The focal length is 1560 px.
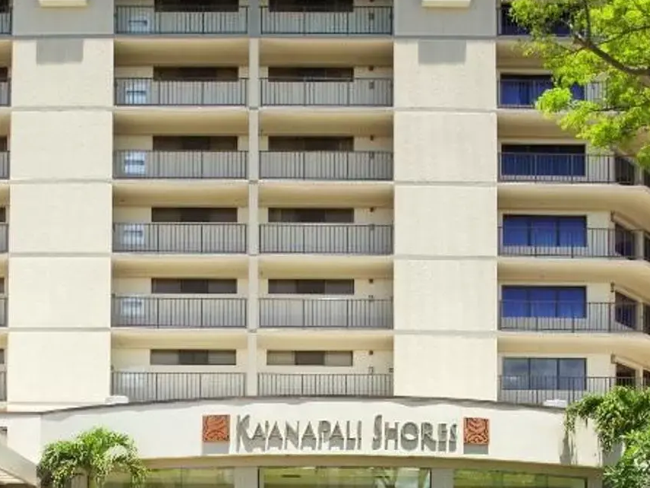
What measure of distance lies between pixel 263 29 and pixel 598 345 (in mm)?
15213

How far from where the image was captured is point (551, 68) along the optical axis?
20688 mm

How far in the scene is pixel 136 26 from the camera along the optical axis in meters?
52.4

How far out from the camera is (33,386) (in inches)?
1959

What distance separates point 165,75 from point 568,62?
115ft

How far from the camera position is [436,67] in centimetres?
5228

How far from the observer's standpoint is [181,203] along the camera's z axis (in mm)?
52513

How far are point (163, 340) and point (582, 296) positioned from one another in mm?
14153

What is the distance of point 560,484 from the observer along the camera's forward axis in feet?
146

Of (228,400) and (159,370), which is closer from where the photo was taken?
(228,400)

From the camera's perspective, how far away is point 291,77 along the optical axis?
5451cm

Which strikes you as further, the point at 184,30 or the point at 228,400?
the point at 184,30

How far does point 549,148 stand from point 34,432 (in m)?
20.9

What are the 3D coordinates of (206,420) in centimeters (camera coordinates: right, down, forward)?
(-320, 476, 4180)

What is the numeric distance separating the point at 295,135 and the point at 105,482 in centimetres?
1601

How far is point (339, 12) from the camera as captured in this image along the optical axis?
53335 mm

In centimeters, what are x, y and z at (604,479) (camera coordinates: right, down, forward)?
(753, 641, 4308)

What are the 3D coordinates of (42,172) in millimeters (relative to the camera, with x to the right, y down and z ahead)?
(-9266, -2369, 50851)

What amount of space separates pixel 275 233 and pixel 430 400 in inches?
453

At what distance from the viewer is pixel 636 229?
181 ft

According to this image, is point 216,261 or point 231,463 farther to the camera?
point 216,261
